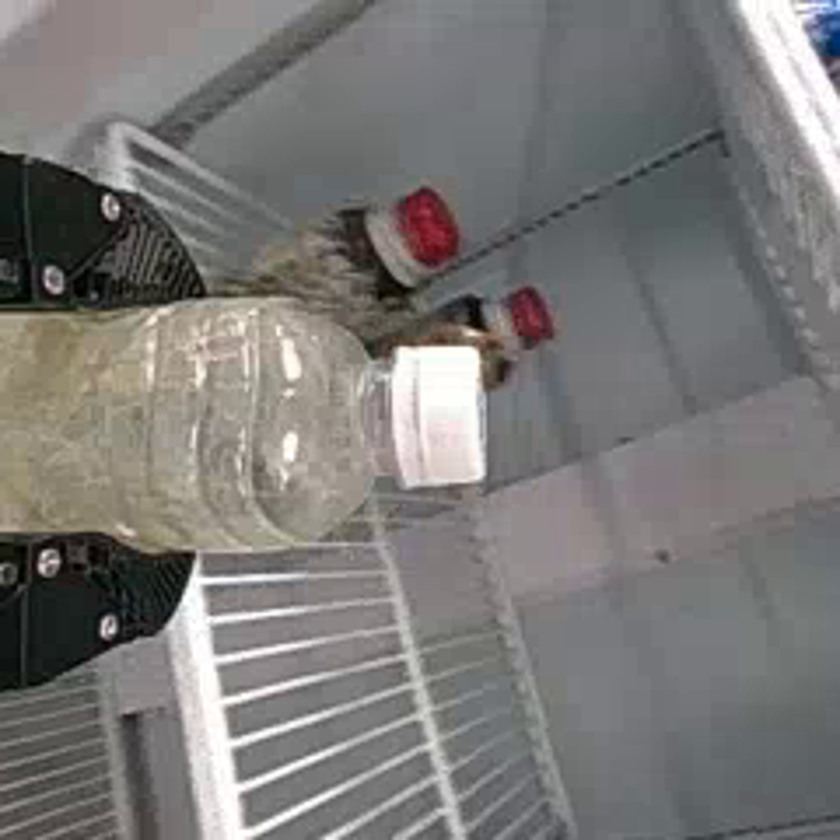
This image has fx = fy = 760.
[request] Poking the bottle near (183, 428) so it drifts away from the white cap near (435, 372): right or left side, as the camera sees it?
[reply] right
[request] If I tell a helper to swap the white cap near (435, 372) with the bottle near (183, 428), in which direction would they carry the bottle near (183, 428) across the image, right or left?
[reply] right
